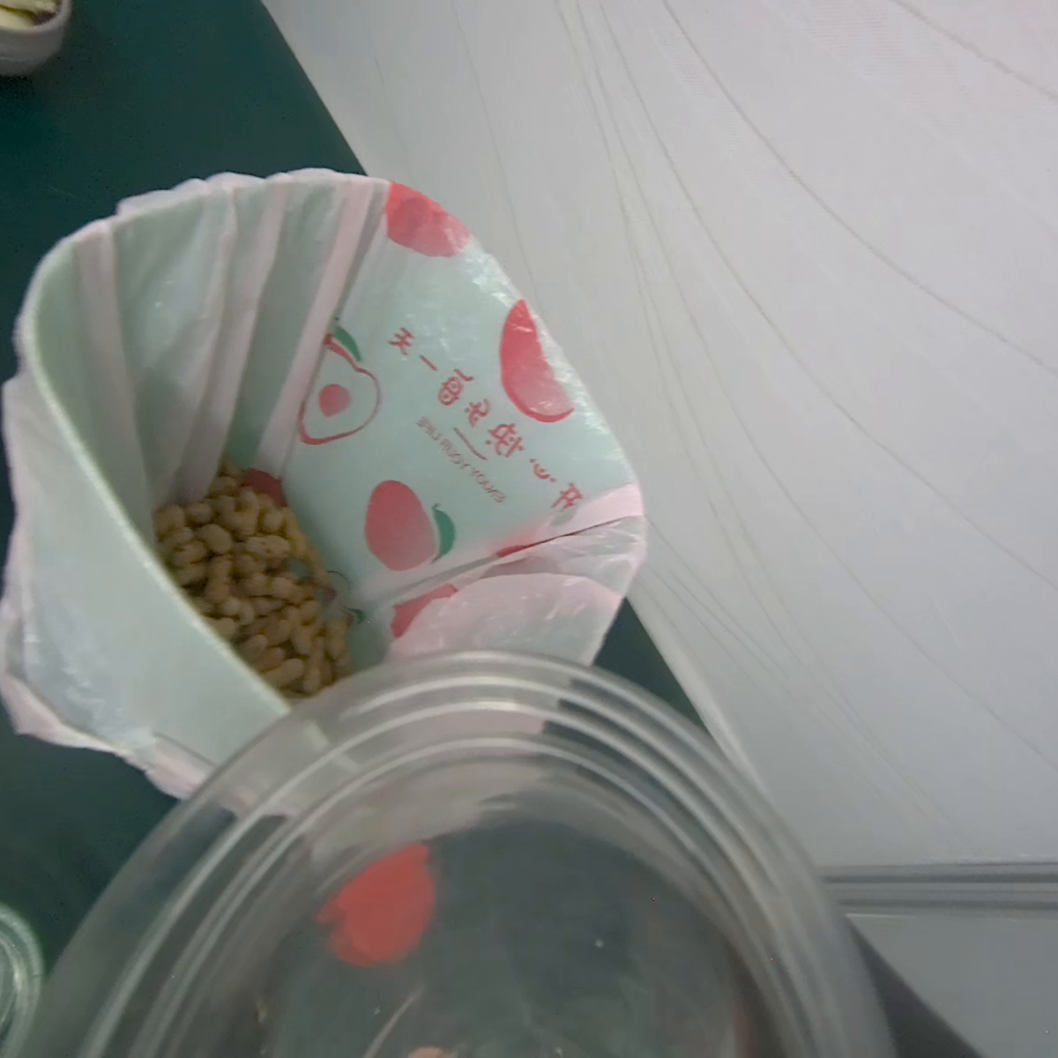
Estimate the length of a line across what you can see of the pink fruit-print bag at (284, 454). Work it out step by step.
Real span ~ 23.8 cm
Edges: (10, 544), (566, 362)
Apparent span = sqrt((566 - 10)**2 + (544 - 362)**2) = 585 px
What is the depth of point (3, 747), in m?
0.32
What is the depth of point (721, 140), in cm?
48.7
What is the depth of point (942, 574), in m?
0.51
